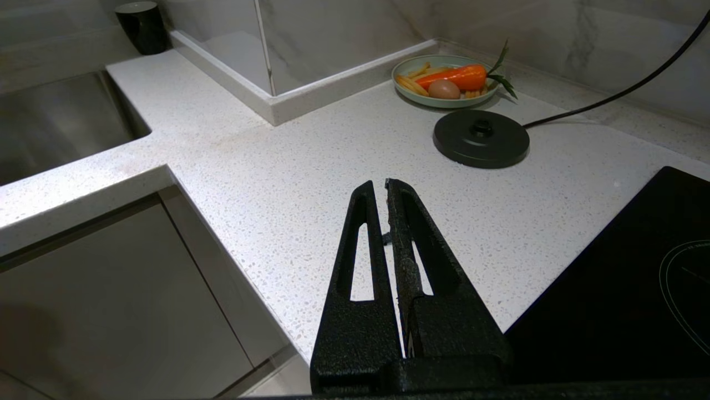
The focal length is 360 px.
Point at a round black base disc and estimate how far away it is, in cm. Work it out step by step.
Pixel: (480, 138)
Opposite edges: (432, 134), (529, 144)
Size in pixels = sqrt((529 - 432)^2 + (144 - 134)^2) = 98 px
Physical size ≈ 14.0 cm
Distance = focal length * physical size / size in pixels = 360 * 14.0 / 98 = 51.4 cm
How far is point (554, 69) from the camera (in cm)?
62.2
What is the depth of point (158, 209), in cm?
58.5
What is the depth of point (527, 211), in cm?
44.5
